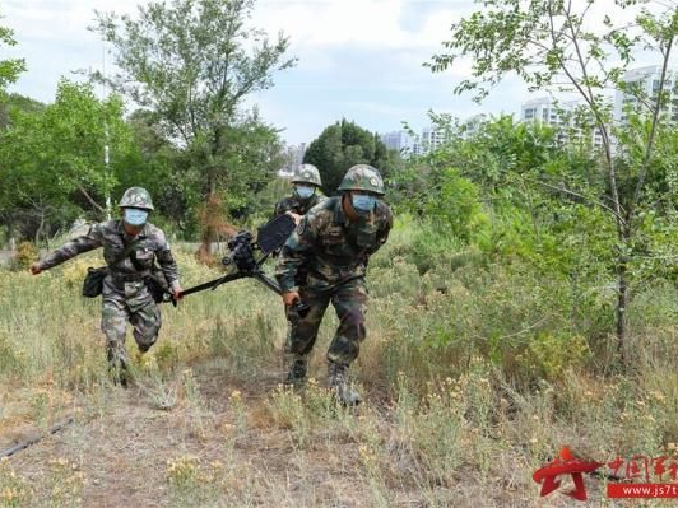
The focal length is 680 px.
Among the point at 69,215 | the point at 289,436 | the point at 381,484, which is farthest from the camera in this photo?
the point at 69,215

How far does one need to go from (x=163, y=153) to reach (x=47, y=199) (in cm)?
323

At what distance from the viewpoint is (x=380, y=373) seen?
5314 mm

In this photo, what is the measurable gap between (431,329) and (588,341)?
1134 millimetres

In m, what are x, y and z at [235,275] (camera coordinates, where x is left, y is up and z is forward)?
(0.81, -0.17, 5.31)

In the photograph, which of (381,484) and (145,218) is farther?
(145,218)

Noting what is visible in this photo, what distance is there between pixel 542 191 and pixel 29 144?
43.0 ft

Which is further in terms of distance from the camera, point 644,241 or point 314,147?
point 314,147

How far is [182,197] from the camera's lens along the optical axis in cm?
1648

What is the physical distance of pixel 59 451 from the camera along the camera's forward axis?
13.3ft

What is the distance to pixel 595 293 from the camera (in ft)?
14.3

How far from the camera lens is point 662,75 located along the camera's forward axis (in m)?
4.53

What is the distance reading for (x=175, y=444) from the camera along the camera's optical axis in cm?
414

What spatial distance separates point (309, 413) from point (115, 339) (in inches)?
75.3

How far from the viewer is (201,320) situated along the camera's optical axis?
24.9 ft

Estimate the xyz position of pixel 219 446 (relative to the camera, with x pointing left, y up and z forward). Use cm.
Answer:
(71, -114, 406)

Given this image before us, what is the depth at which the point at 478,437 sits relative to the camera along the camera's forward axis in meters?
3.44

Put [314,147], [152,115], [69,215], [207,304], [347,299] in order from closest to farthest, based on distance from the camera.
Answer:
[347,299]
[207,304]
[152,115]
[69,215]
[314,147]

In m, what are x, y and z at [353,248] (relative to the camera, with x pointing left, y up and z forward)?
(-0.10, 0.04, 4.88)

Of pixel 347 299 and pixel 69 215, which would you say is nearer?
pixel 347 299

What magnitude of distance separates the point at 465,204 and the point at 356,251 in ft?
2.76

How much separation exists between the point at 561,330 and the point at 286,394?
6.05 ft

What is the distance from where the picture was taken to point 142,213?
17.7 ft
